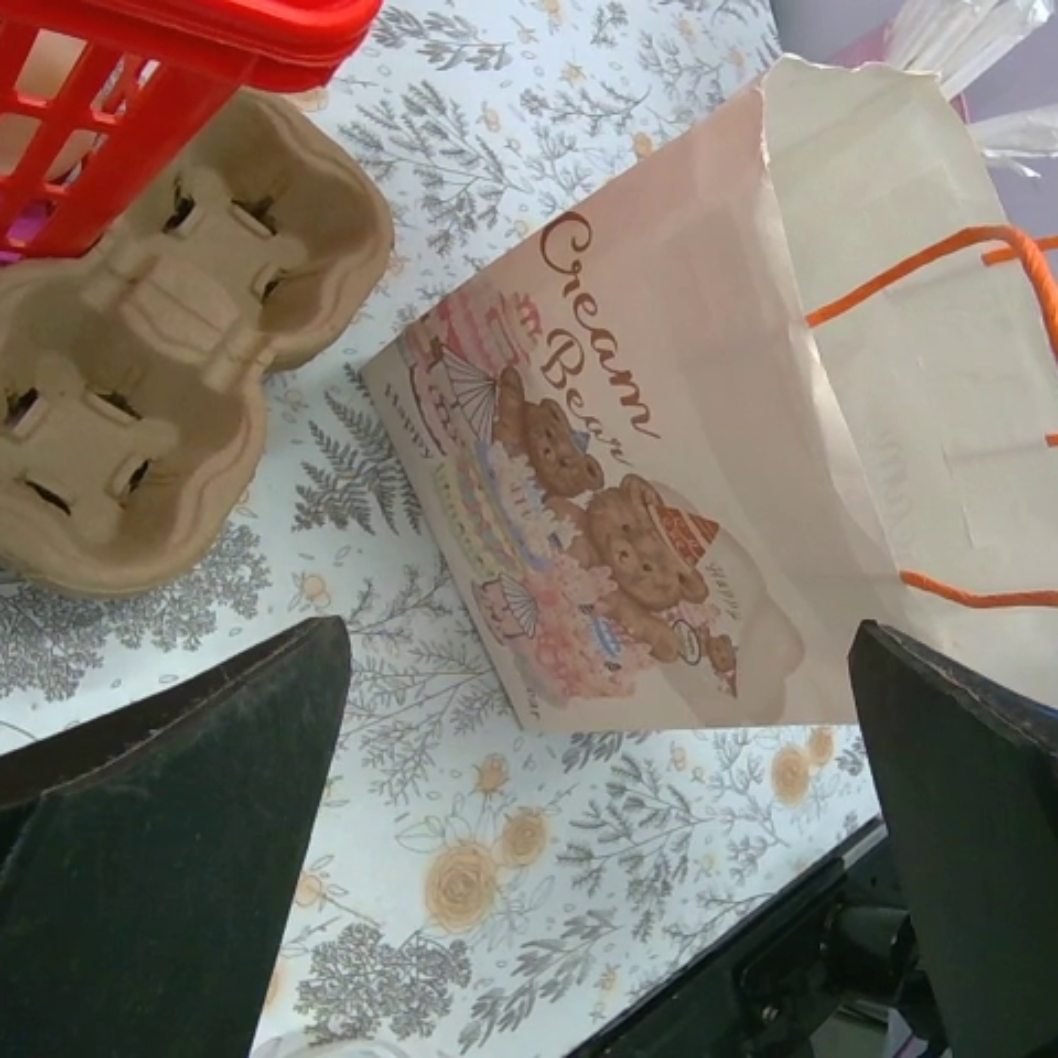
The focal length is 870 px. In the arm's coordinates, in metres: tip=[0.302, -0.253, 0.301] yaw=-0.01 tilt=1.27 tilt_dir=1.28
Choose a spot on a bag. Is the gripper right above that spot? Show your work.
Bag: at (677, 472)
Spot straight below the gripper: (152, 722)
Error right in the image ≈ 0.108 m
Error up in the image ≈ 0.080 m
Image right, in the arm's axes = (cos(yaw), sin(yaw)) = (cos(-0.01), sin(-0.01)) = (1.000, -0.010)
Image up, in the arm's axes = (-sin(yaw), cos(yaw)) = (0.010, 1.000)
Move = error right * image right + error up * image up = 0.108 * (1.000, -0.010) + 0.080 * (0.010, 1.000) = (0.109, 0.079) m
New position = tip + move = (0.302, -0.253) + (0.109, 0.079) = (0.411, -0.174) m
Length of the move = sqrt(0.109^2 + 0.079^2) = 0.135 m
Lined up (within 0.02 m)? 0.135 >= 0.02, so no
